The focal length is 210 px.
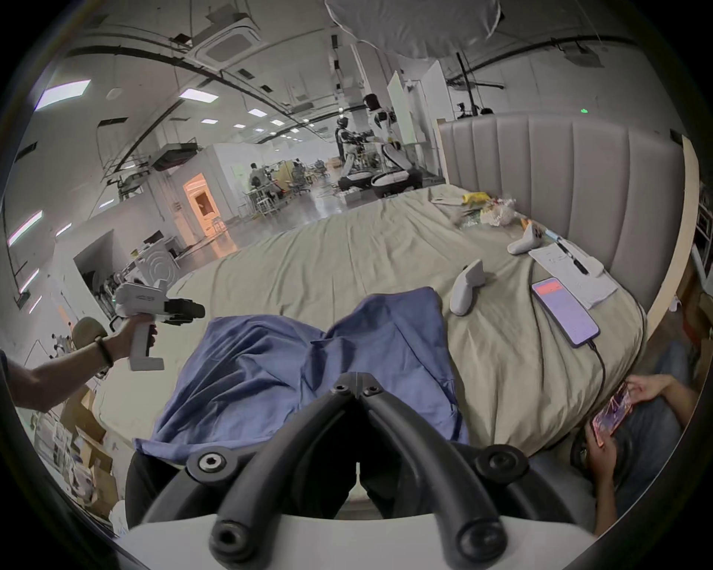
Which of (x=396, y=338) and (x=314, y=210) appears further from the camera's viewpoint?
(x=314, y=210)

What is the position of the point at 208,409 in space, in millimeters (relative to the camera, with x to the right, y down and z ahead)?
(-279, 235, 287)

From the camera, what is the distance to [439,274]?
0.446 m

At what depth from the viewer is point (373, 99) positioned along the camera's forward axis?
210.6 cm

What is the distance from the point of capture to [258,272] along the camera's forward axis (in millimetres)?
743

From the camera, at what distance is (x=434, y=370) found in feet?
0.851

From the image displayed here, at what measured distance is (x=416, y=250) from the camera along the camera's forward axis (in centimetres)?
55.6

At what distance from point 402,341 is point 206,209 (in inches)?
327.85

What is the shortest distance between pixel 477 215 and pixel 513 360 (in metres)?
0.537

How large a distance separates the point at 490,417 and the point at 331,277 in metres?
0.479

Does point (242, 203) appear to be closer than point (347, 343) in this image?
No

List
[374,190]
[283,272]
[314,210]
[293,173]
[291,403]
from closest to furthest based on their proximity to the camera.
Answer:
[291,403] < [283,272] < [374,190] < [314,210] < [293,173]

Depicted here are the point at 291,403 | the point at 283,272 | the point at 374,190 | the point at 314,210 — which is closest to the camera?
the point at 291,403

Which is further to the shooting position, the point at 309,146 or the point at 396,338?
the point at 309,146

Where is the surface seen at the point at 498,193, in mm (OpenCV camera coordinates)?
(538, -346, 633)

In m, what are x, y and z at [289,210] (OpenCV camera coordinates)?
(-1.600, -1.771, 4.639)

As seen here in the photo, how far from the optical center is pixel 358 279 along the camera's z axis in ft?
1.710

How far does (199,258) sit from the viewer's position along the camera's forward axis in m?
4.121

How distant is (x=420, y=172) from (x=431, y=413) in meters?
3.078

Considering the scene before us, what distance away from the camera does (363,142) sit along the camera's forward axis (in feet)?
7.760

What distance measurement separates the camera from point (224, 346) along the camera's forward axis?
43.1 cm

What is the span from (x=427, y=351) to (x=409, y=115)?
4.070 meters

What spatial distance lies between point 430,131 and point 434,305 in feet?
12.087
